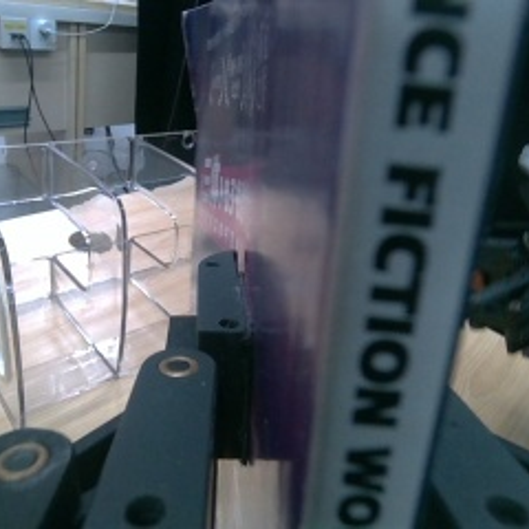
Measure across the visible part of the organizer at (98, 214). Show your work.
Actual size ≈ 19.3 cm
Edge pixels: (64, 141), (83, 392)
Apparent size = √((83 − 64)² + (392 − 141)²) = 252 px
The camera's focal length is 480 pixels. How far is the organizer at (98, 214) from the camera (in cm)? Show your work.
Distance from the camera = focal length × actual size / apparent size = 480 × 19.3 / 252 = 36.8 cm
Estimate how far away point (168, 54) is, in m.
1.52
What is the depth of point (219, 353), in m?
0.09
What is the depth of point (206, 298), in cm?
9.9
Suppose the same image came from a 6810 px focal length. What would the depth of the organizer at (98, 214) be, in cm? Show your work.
Distance from the camera = focal length × actual size / apparent size = 6810 × 19.3 / 252 = 521.6 cm
